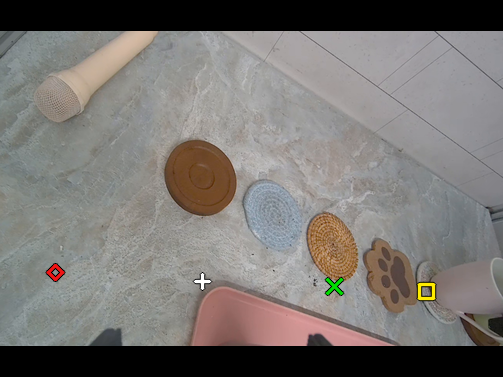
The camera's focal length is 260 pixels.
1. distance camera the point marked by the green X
43.4 cm
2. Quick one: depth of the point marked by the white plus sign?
32.3 cm
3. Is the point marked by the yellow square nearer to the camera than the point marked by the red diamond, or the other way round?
the point marked by the red diamond
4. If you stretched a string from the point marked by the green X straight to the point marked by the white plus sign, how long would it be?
22.5 cm
